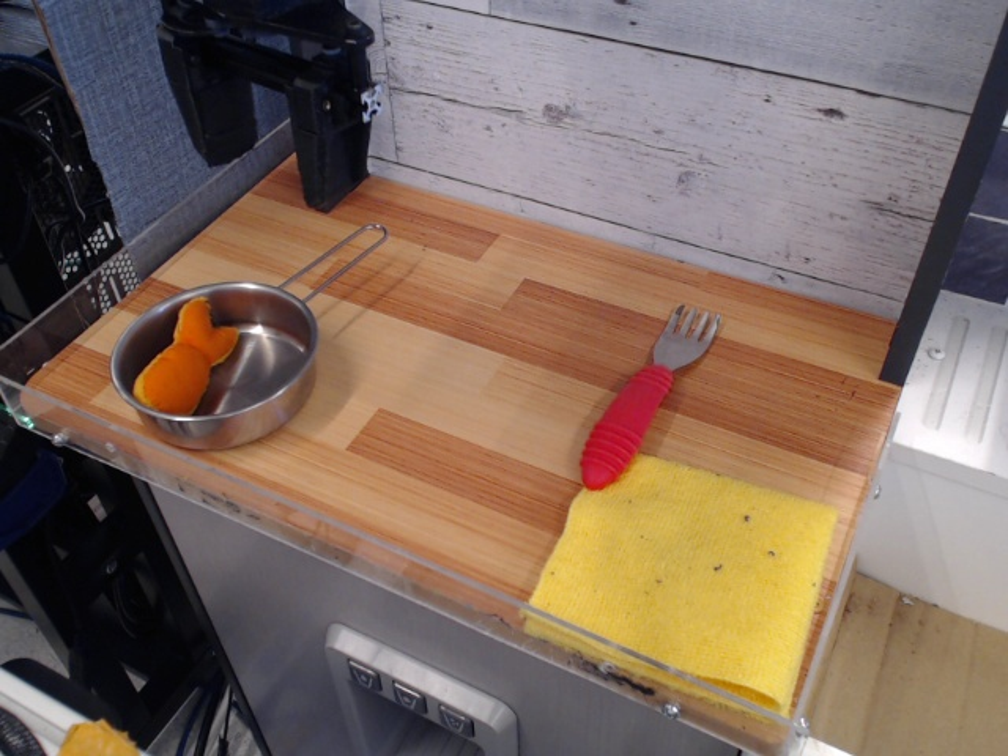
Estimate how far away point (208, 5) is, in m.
0.32
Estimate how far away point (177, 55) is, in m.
0.34
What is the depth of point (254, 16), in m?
0.31
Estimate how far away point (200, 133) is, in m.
0.36
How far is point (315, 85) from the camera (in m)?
0.31
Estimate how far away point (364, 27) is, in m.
0.31
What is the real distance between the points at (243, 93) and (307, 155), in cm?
6.2
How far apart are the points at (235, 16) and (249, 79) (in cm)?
2.8
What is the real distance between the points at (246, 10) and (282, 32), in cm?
1.5
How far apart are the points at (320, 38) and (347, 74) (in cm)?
1.5
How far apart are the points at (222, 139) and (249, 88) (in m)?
0.02
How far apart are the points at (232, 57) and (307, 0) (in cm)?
3.6
